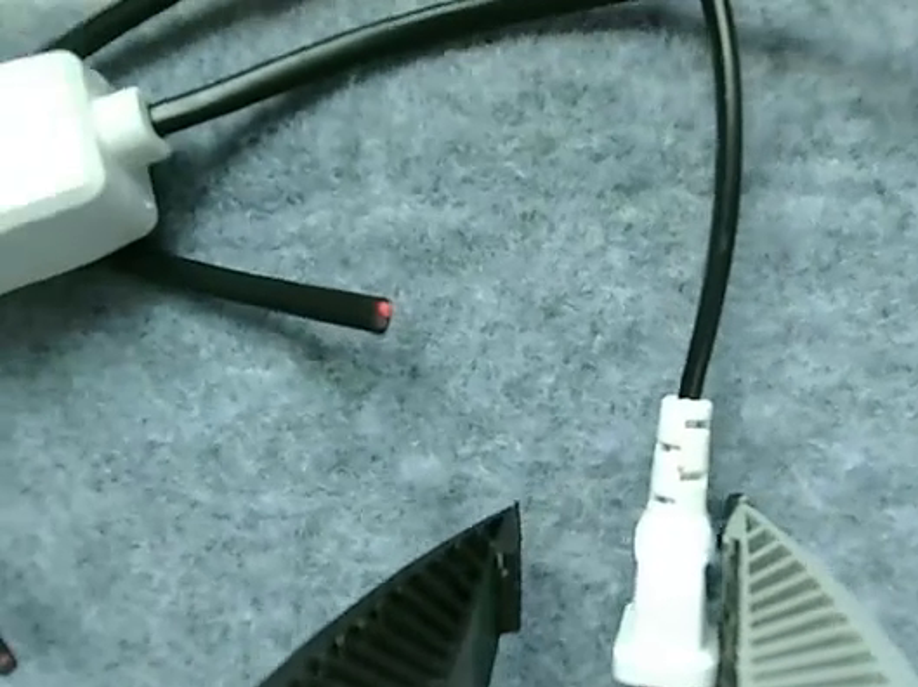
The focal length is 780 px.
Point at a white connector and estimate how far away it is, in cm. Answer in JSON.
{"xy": [82, 146], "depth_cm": 11.8}
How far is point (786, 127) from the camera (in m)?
0.117
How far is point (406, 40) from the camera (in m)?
0.125
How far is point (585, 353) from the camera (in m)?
0.124
